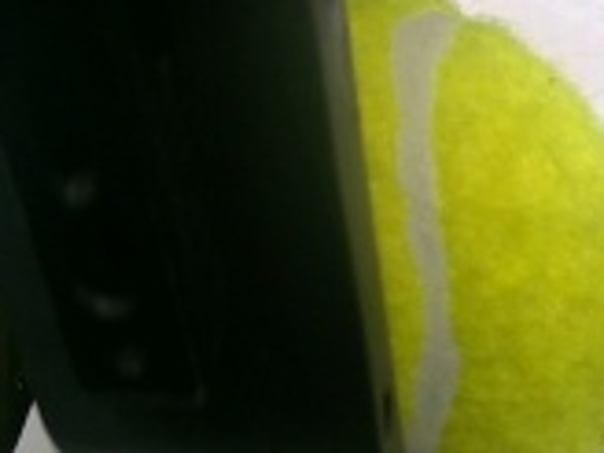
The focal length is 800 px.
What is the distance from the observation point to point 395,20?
0.207 feet

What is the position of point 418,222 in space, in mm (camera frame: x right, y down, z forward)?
(8, 0, 57)

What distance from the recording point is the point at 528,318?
60 mm

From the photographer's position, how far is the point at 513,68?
63mm

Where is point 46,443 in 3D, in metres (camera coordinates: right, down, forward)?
(-0.051, 0.043, 0.159)

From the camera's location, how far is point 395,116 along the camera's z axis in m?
0.059

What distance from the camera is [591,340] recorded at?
6.4 cm

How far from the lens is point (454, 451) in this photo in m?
0.061

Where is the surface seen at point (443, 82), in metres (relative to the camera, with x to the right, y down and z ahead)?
(0.011, -0.011, 0.060)

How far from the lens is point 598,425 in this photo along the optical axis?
2.63 inches

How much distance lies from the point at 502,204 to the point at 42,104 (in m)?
0.034

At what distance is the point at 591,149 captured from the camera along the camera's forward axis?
0.215 ft

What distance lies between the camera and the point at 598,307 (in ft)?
0.211

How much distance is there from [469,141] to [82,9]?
0.031m
